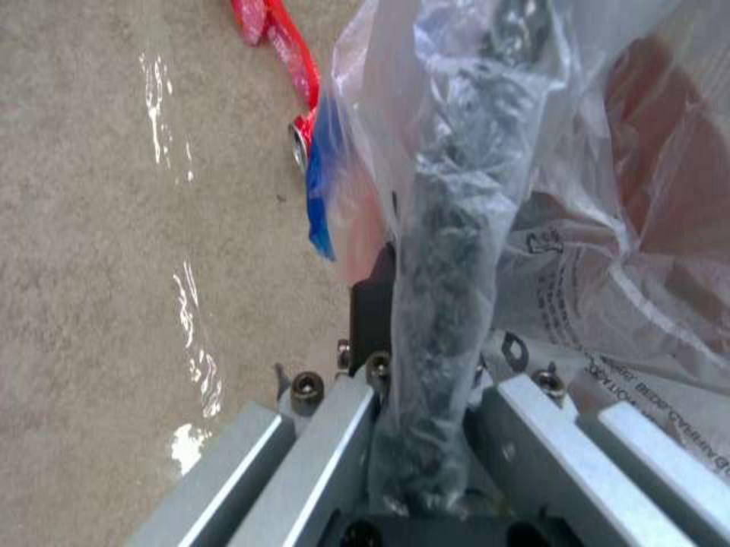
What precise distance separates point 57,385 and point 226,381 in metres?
0.169

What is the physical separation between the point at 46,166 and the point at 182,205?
14.9 centimetres

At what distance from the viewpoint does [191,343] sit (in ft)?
1.388

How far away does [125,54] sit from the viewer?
1.537 feet

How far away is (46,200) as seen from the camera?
16.42 inches

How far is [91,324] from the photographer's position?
1.325 feet

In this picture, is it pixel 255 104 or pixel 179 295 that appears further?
pixel 255 104

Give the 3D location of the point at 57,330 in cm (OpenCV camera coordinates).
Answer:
(-33.0, 4.8, 39.5)

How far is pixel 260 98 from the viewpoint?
0.498 m

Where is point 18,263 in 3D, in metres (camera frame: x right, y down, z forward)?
(-0.375, -0.006, 0.399)

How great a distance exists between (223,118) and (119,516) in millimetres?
361

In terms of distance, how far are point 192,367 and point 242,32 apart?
33.8cm

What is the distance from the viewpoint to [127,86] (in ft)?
1.516

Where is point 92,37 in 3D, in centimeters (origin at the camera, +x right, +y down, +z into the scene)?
(-34.1, -21.9, 46.3)

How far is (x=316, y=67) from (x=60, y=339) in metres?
0.390

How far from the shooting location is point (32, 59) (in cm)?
44.3

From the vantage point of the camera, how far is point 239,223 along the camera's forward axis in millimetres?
461

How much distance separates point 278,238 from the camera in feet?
1.535

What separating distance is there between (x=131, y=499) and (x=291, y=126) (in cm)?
35.7

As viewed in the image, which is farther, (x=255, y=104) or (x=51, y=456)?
(x=255, y=104)

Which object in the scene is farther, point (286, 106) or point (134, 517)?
point (286, 106)
